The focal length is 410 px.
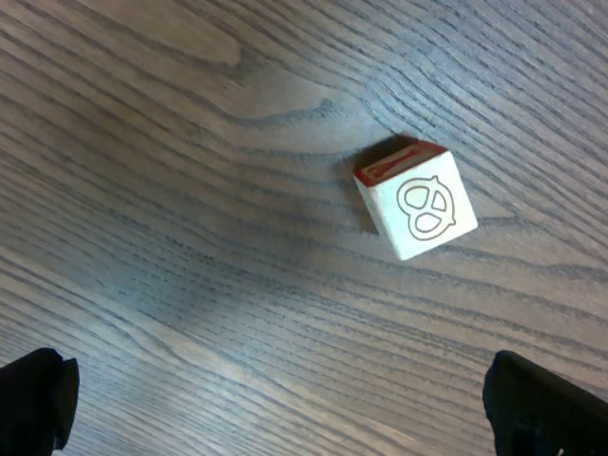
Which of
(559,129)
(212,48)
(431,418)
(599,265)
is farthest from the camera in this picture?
(431,418)

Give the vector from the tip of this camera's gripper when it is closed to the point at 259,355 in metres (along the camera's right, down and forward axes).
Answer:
(-0.012, 0.026, 0.099)

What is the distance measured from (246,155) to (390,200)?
6.0 cm

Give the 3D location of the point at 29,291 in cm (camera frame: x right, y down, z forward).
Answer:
(-12.4, 2.9, 17.5)

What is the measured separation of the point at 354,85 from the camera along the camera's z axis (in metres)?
0.160

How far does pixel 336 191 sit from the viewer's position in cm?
17.2

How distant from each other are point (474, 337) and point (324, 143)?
116 millimetres

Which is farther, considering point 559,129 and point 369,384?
point 369,384

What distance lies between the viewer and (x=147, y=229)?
6.71 inches

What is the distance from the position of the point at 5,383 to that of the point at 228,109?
117mm

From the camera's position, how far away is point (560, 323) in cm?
20.1

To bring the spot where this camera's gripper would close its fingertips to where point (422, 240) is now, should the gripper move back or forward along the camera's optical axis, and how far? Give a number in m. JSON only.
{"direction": "forward", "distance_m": 0.054}

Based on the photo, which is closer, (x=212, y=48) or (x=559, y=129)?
(x=212, y=48)

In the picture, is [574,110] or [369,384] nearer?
[574,110]

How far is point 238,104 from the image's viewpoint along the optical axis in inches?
6.24

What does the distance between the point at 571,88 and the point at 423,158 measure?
0.074m

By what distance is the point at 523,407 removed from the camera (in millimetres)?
79

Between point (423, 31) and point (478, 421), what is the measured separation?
186mm

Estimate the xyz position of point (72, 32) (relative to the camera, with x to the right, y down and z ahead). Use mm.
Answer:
(-86, -73, 145)

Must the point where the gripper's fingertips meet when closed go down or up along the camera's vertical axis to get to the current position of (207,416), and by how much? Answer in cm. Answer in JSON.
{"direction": "down", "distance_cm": 6.1}

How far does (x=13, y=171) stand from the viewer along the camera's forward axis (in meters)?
0.158

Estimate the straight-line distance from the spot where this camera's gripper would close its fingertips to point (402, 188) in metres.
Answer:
0.080

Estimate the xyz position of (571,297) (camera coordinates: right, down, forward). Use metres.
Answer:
(0.121, 0.031, 0.196)

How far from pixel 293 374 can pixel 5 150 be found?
0.160 meters

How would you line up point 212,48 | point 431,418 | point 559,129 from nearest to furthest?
point 212,48 < point 559,129 < point 431,418

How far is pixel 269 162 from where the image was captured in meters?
0.166

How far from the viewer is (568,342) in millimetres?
204
